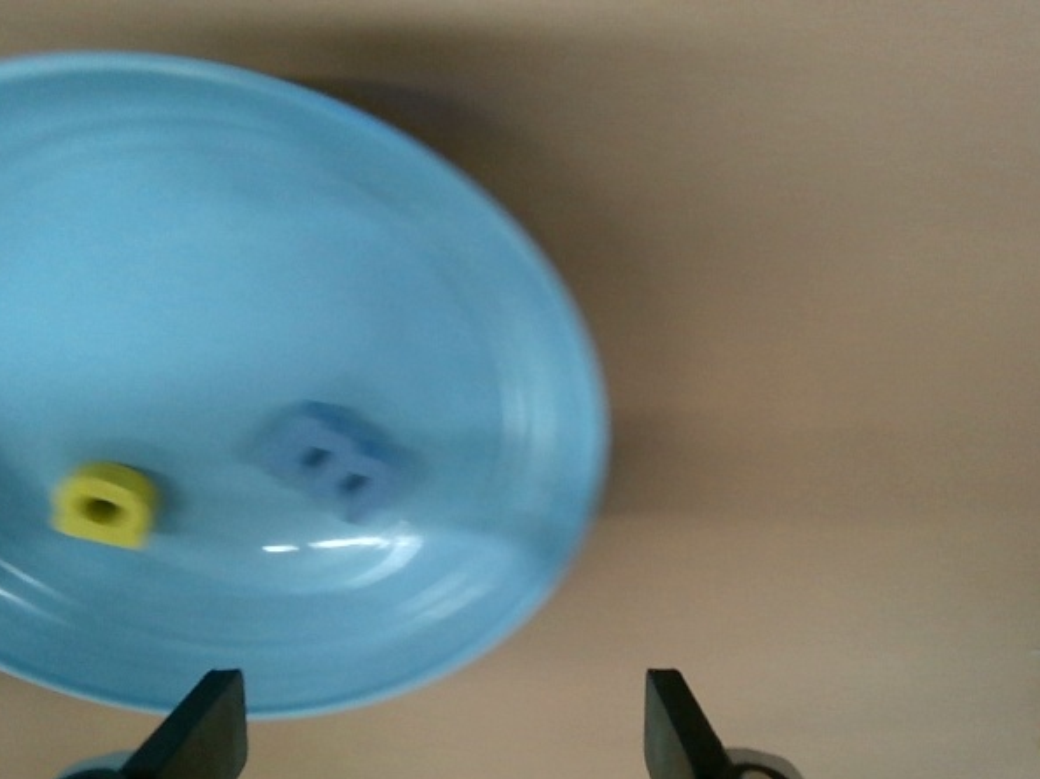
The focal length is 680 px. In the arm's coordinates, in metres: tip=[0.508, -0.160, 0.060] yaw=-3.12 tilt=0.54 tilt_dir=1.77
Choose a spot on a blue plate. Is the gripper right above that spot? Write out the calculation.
Blue plate: pixel (450, 263)
Where the gripper would land: (437, 525)
Gap right in the picture: about 0.009 m
Gap up in the picture: about 0.084 m
Picture right, in the arm's axes = (cos(yaw), sin(yaw)) = (cos(-3.12), sin(-3.12)) = (-1.000, -0.022)
Picture up, in the arm's axes = (-sin(yaw), cos(yaw)) = (0.022, -1.000)
Move = gap right * picture right + gap up * picture up = 0.009 * (-1.000, -0.022) + 0.084 * (0.022, -1.000) = (-0.007, -0.084) m
New position = tip + move = (0.508, -0.160) + (-0.007, -0.084) = (0.501, -0.244) m
Length of the move = sqrt((-0.007)^2 + (-0.084)^2) = 0.084 m
Lined up (within 0.02 m)? 0.084 >= 0.02, so no
